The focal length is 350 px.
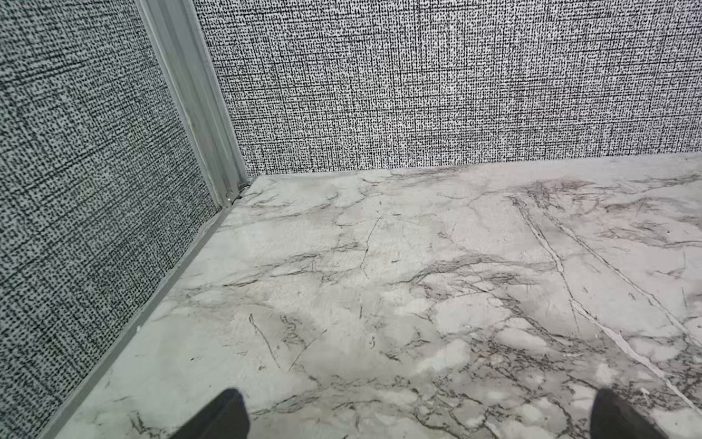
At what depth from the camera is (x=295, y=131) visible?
521 millimetres

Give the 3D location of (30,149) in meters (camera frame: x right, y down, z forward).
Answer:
(-0.248, -0.053, 0.327)

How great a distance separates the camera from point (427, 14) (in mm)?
416

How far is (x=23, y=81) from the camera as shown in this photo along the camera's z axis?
1.061 feet

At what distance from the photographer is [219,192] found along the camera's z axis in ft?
1.807

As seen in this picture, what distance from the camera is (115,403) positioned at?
0.879ft

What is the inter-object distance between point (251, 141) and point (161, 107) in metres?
0.114

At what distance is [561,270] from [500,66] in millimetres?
273

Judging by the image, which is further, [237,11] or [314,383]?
[237,11]

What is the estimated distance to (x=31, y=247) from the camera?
1.066ft

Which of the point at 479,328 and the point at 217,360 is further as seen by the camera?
the point at 217,360

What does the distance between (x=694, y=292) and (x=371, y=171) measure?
359 millimetres

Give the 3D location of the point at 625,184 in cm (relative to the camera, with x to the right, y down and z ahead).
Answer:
(31.9, -3.8, 36.1)

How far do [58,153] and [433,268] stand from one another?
0.335 m

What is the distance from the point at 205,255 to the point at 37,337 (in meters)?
0.126

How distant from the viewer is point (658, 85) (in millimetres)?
400

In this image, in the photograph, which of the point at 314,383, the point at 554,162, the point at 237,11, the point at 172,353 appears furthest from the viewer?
the point at 237,11

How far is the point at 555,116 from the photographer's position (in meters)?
0.445

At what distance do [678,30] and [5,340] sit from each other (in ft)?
2.360

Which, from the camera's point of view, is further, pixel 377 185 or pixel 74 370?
pixel 377 185

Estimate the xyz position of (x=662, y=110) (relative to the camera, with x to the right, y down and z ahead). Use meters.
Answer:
(0.424, -0.140, 0.411)

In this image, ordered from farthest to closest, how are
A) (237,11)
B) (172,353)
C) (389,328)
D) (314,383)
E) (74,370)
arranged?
(237,11) → (74,370) → (172,353) → (389,328) → (314,383)

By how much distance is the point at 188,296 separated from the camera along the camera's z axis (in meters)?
0.339
